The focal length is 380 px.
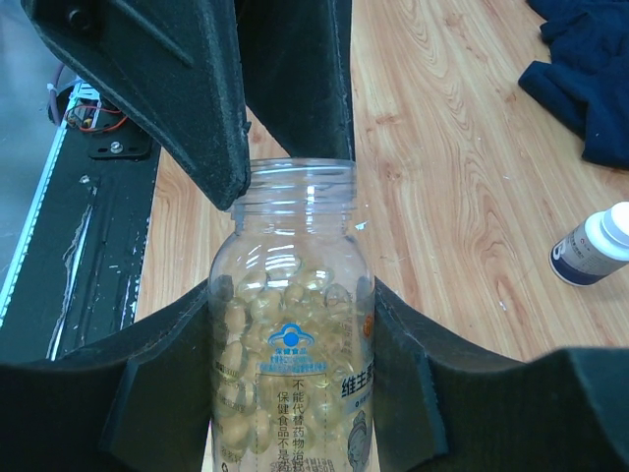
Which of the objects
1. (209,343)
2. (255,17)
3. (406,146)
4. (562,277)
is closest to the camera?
(209,343)

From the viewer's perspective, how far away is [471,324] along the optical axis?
36.1cm

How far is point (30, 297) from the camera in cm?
35.8

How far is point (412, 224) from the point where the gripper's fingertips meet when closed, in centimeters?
29.1

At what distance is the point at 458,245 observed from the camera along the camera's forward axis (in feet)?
1.32

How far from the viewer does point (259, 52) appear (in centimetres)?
14.2

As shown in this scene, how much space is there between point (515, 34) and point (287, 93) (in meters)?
0.62

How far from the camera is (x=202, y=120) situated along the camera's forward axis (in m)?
0.09

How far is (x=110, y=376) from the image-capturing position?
61 mm

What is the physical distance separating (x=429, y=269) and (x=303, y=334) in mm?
318

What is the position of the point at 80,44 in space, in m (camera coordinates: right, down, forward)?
(-0.066, -0.054, 0.108)

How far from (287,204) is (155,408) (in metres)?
0.06

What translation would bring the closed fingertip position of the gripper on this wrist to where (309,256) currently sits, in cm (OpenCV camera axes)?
(0.6, -1.4, -5.0)

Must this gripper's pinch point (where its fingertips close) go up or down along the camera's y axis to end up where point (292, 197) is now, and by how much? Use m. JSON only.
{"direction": "up", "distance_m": 0.029}

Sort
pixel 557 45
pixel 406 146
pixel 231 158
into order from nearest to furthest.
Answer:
1. pixel 231 158
2. pixel 406 146
3. pixel 557 45

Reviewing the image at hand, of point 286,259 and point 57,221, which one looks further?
point 57,221

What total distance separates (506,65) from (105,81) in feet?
1.99

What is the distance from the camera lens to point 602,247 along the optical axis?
1.086ft

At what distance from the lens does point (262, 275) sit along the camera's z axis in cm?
9.8

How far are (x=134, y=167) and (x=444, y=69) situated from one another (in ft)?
1.46

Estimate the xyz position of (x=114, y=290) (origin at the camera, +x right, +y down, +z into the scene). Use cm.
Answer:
(-19.0, 5.5, 36.7)

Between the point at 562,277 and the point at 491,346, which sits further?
the point at 562,277

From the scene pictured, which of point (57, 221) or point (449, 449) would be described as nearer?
point (449, 449)

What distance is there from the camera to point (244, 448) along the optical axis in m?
0.10

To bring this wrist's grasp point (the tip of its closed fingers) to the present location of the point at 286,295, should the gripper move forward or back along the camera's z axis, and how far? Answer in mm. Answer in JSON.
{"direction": "back", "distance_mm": 54}

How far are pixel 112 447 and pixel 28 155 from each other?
49.8cm

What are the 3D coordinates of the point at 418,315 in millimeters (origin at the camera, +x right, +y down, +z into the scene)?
(28, 21, 100)
